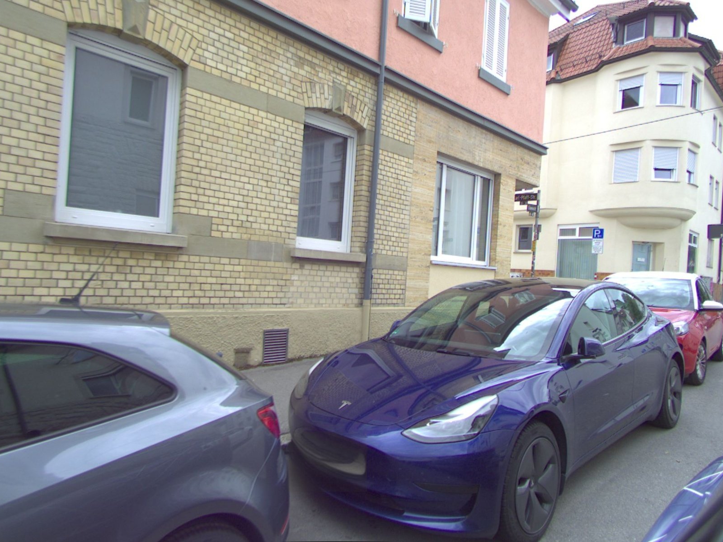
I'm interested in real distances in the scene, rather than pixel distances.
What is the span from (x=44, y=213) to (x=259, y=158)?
2.50m

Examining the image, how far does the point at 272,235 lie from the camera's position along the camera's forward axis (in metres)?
5.92

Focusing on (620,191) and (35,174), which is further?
(620,191)

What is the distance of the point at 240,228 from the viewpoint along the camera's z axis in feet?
18.3

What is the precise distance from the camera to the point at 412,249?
7853 millimetres

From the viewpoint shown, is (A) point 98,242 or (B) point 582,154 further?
(B) point 582,154

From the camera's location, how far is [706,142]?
22.0 m

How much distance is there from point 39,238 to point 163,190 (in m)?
1.42

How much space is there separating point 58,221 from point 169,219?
44.8 inches

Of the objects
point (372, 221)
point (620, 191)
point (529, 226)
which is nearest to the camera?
point (372, 221)

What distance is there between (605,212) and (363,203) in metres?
17.7

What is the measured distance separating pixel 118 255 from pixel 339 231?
341cm

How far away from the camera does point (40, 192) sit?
13.4ft

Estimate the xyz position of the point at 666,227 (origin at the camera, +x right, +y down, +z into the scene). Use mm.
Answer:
(13296, -1816, 20375)

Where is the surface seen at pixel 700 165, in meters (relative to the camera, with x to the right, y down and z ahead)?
(14.60, -4.37, 20.15)

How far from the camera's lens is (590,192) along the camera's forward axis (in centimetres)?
2155

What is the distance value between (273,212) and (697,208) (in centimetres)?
2077

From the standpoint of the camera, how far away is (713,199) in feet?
77.1

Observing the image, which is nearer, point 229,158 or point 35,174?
point 35,174

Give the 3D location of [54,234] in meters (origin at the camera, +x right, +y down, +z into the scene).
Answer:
(-2.92, -0.33, 4.11)

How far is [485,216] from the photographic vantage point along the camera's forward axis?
10.1 meters

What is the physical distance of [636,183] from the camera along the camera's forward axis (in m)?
19.7

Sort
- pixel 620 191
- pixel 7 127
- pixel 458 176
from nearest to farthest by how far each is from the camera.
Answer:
pixel 7 127, pixel 458 176, pixel 620 191
